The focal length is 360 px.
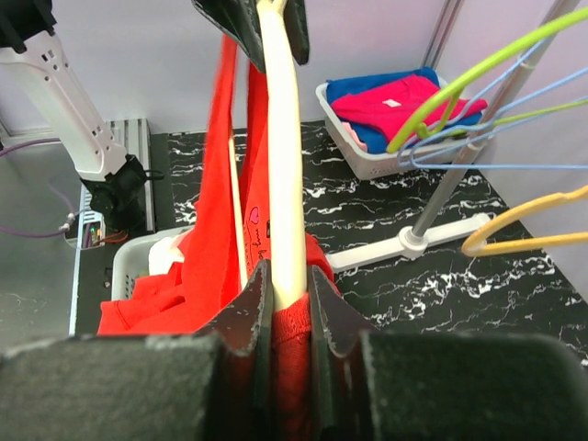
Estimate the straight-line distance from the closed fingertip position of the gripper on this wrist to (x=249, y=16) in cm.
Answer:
13.6

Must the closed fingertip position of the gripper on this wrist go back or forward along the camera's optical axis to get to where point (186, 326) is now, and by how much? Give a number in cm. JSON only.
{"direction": "forward", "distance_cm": 22.7}

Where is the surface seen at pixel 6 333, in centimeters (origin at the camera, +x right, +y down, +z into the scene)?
(-43.0, 16.1, 52.6)

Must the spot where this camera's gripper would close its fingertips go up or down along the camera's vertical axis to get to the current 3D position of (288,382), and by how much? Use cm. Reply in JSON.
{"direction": "down", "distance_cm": 2.3}

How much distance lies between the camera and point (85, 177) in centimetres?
53.6

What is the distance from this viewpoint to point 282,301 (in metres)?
0.109

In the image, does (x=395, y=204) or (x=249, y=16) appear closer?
(x=249, y=16)

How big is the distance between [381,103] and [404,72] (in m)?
0.161

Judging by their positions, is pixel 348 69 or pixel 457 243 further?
pixel 348 69

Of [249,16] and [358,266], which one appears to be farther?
[358,266]

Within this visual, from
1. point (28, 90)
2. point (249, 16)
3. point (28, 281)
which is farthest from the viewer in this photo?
point (28, 281)

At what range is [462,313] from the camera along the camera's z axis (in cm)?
61.9

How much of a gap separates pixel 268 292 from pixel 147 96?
83.5cm

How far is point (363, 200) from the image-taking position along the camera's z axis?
759mm

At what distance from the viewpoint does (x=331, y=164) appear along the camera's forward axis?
81.8 cm

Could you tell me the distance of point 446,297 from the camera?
0.635 metres

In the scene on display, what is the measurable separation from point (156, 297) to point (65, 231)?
35.5 centimetres

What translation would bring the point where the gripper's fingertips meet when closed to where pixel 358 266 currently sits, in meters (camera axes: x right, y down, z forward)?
(0.113, 0.058, 0.507)

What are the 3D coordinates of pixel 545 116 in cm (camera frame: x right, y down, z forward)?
(46.7, -20.4, 67.1)

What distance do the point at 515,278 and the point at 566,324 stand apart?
0.107 metres

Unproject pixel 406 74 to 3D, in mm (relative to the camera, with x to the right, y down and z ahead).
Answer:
(270, -371, 887)

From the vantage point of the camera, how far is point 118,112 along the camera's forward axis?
0.821 m

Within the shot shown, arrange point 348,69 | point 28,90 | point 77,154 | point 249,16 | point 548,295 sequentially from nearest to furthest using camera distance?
point 249,16 → point 28,90 → point 77,154 → point 548,295 → point 348,69

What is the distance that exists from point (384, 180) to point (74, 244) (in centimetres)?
62.5

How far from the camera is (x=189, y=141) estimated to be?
2.695 ft

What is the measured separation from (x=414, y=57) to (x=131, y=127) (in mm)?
720

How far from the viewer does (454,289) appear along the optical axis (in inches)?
25.44
